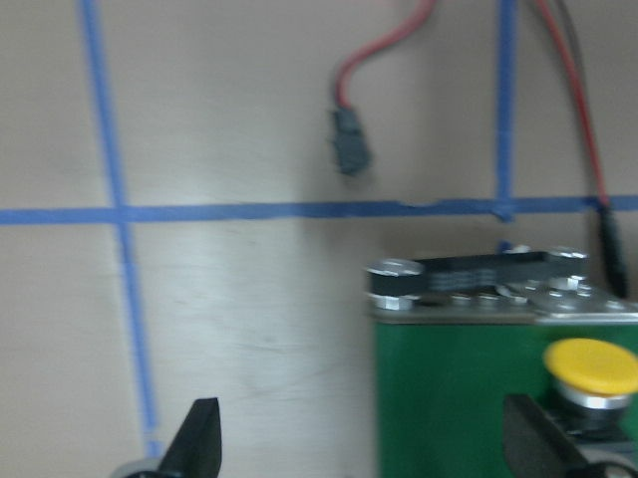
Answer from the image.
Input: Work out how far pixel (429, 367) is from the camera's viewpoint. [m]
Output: It's roughly 0.236 m from the lens.
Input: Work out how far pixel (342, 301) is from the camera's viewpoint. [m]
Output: It's roughly 0.311 m from the lens.
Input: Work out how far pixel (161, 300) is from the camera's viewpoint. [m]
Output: It's roughly 0.314 m from the lens.
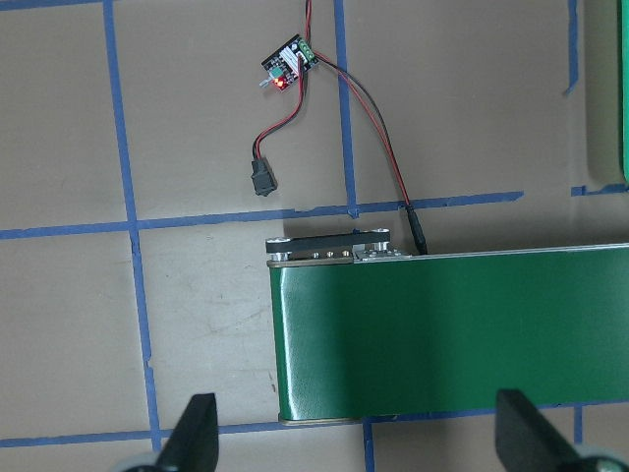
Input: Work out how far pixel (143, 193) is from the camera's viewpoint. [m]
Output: It's roughly 0.492 m from the lens.
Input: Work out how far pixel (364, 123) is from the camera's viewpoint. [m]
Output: It's roughly 0.486 m from the lens.
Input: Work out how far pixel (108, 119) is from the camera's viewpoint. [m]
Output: It's roughly 0.484 m from the lens.
